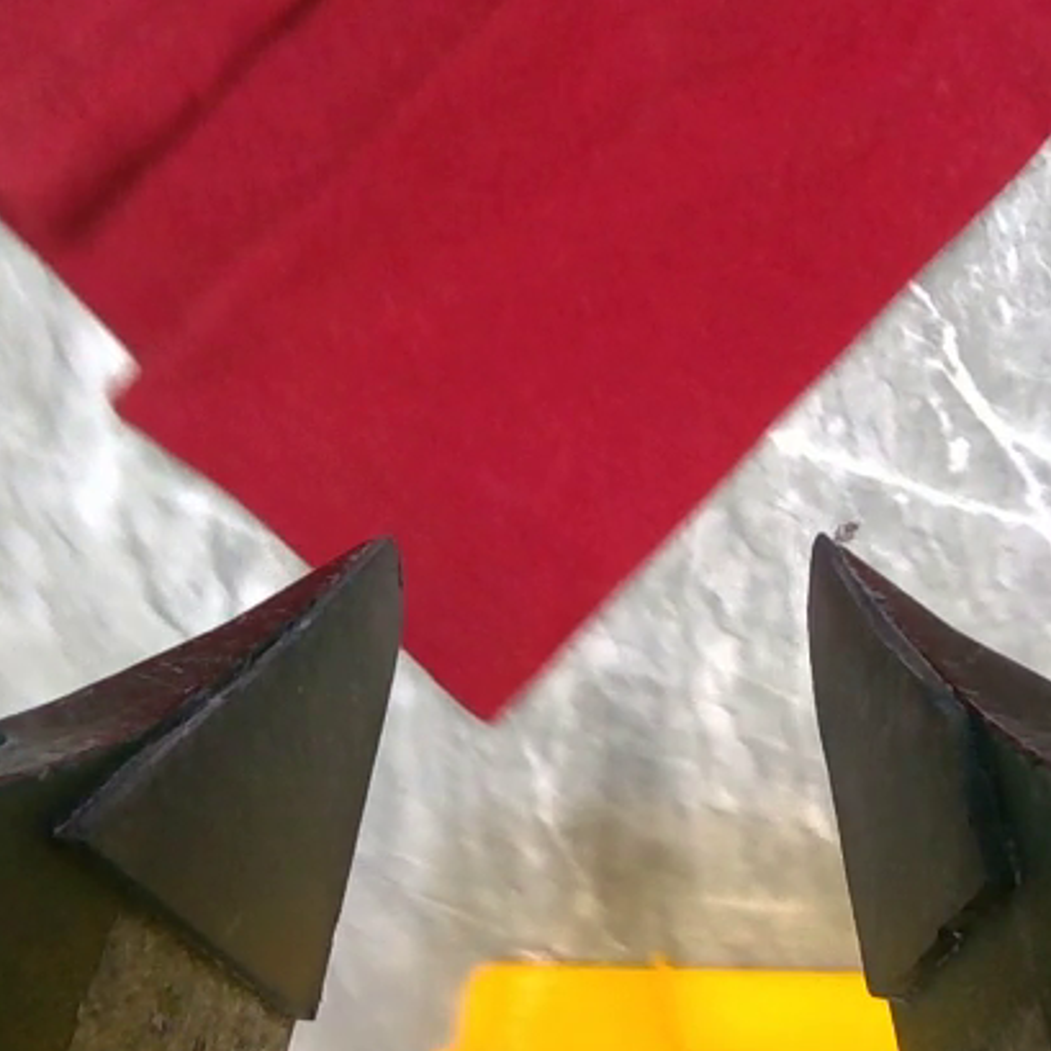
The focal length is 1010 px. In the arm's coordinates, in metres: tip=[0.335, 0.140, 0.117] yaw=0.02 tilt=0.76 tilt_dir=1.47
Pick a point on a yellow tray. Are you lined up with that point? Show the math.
Yellow tray: pixel (530, 1013)
Where the gripper would land, going straight down: (570, 465)
Error right in the image ≈ -0.013 m
Error up in the image ≈ -0.133 m
Image right, in the arm's axes = (cos(yaw), sin(yaw)) = (cos(0.02), sin(0.02)) = (1.000, 0.020)
Image up, in the arm's axes = (-sin(yaw), cos(yaw)) = (-0.020, 1.000)
Move = error right * image right + error up * image up = -0.013 * (1.000, 0.020) + (-0.133) * (-0.020, 1.000) = (-0.010, -0.133) m
Target = tip + move = (0.335, 0.140) + (-0.010, -0.133) = (0.325, 0.007) m
Distance to move = sqrt((-0.010)^2 + (-0.133)^2) = 0.133 m
Lined up (within 0.02 m)? 0.133 >= 0.02, so no
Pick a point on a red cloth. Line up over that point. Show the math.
Red cloth: pixel (479, 170)
Where the gripper would land, going straight down: (570, 465)
Error right in the image ≈ -0.021 m
Error up in the image ≈ 0.070 m
Image right, in the arm's axes = (cos(yaw), sin(yaw)) = (cos(0.02), sin(0.02)) = (1.000, 0.020)
Image up, in the arm's axes = (-sin(yaw), cos(yaw)) = (-0.020, 1.000)
Move = error right * image right + error up * image up = -0.021 * (1.000, 0.020) + 0.070 * (-0.020, 1.000) = (-0.022, 0.070) m
Target = tip + move = (0.335, 0.140) + (-0.022, 0.070) = (0.313, 0.210) m
Distance to move = sqrt((-0.022)^2 + 0.070^2) = 0.073 m
Lined up before moving (within 0.02 m)? 0.073 >= 0.02, so no
